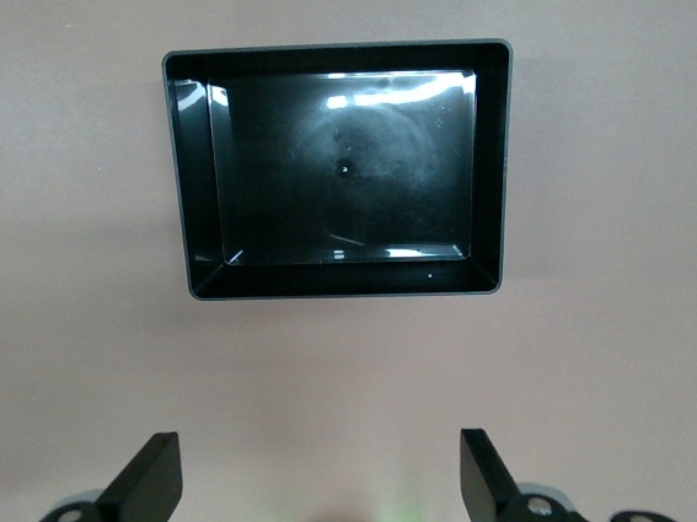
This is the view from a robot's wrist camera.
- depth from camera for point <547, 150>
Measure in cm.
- 54.3 centimetres
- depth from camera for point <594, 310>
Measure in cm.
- 58.8 centimetres
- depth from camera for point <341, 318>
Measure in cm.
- 60.5 centimetres
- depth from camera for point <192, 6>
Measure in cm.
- 52.2 centimetres
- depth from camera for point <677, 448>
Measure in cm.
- 63.1 centimetres
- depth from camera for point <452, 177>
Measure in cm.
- 55.6 centimetres
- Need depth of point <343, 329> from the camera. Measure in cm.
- 60.9 centimetres
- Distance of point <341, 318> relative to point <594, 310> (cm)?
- 31.7 centimetres
